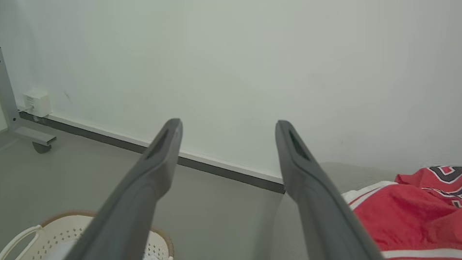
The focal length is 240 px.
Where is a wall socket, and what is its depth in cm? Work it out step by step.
Position in the image: (36, 99)
Edges: (34, 89), (40, 116)
Size in the image = sqrt((40 - 34)^2 + (116 - 89)^2) = 28 px
True size ≈ 11.6 cm
Depth = focal length * true size / size in the image = 240 * 11.6 / 28 = 99.4 cm
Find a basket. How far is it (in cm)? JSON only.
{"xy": [60, 230], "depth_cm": 50.0}
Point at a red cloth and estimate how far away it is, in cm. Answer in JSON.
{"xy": [432, 222], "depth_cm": 25.0}
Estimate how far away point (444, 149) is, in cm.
65.0
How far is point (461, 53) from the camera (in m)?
0.547
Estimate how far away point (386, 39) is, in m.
0.580
